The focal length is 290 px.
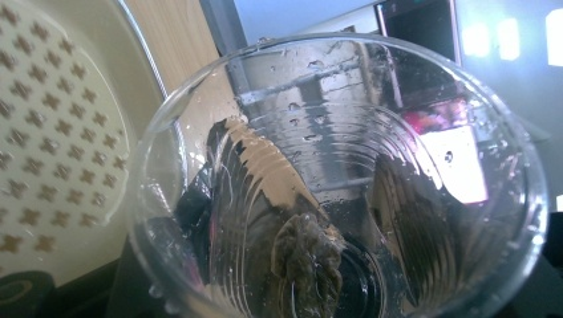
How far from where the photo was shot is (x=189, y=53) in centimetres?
39.0

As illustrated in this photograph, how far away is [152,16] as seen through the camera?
1.108 feet
